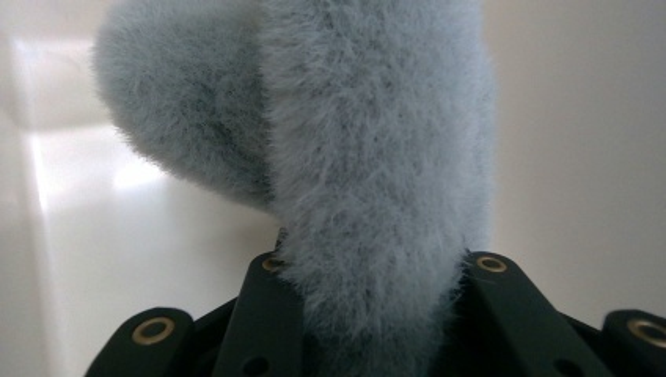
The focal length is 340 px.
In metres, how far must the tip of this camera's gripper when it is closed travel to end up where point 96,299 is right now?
0.131

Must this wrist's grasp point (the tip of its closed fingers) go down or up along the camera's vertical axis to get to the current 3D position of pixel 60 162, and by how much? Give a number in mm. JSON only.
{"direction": "up", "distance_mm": 20}

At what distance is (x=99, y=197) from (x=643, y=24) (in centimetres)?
47.1

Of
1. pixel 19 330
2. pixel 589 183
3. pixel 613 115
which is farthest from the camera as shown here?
pixel 613 115

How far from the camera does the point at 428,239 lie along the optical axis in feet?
0.222

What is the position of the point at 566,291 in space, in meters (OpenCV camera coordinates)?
(0.157, 0.069, 0.227)

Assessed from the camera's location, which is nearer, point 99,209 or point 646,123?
point 99,209

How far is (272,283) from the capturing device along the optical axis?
0.074 m

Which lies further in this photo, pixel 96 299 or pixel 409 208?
pixel 96 299

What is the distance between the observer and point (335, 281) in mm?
66

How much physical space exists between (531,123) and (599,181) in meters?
0.071

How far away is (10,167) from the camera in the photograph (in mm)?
153

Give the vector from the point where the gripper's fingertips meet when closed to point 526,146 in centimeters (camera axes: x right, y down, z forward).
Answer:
(13.1, -3.8, 13.3)

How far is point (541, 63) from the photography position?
0.272 metres

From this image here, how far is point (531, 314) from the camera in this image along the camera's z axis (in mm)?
60

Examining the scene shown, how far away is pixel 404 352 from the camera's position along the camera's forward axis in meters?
0.067

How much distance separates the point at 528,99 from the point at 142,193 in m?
0.269

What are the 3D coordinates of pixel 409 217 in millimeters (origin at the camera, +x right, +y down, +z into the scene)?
(15, 6, 66)

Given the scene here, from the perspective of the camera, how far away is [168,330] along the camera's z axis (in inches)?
2.42

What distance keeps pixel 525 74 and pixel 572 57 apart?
0.202 ft

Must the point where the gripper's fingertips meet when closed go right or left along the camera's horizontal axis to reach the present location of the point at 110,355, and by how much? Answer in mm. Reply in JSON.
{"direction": "left", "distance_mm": 46}

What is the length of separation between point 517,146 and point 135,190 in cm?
24.5

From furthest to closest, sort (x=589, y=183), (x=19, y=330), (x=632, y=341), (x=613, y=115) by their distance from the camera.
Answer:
(x=613, y=115) > (x=589, y=183) > (x=19, y=330) > (x=632, y=341)

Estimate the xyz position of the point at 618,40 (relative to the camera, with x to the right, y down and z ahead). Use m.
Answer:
(0.261, -0.136, 0.310)

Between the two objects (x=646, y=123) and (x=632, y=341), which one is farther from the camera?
(x=646, y=123)

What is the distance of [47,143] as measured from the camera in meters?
0.162

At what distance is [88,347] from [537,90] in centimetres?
32.6
